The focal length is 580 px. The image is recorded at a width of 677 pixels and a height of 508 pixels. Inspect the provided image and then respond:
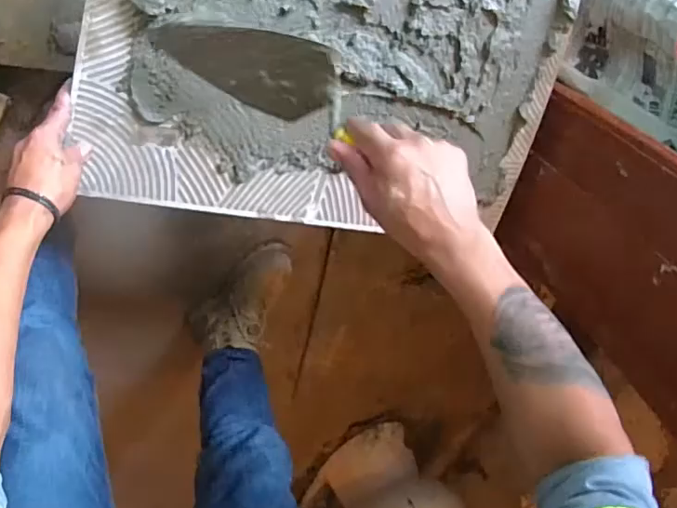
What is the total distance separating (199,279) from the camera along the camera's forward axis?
1.149 metres

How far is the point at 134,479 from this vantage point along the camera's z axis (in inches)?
55.32

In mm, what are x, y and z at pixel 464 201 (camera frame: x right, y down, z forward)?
(104, -40, 462)

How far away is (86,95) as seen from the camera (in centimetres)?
51.4

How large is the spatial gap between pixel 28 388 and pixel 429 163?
43.1cm

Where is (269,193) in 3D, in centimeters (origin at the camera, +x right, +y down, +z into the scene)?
(-8.0, -7.0, 65.9)

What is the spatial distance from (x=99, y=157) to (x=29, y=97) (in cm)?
42.1

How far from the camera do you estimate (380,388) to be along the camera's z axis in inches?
61.53

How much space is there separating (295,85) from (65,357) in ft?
1.210

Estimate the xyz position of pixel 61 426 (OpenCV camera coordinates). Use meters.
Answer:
(-0.261, 0.178, 0.500)

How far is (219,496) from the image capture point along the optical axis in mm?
689

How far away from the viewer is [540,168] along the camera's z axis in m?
0.777

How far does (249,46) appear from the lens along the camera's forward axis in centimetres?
47.3

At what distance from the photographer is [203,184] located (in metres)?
0.621

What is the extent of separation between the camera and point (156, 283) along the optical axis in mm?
1160

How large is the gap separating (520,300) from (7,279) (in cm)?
40.2
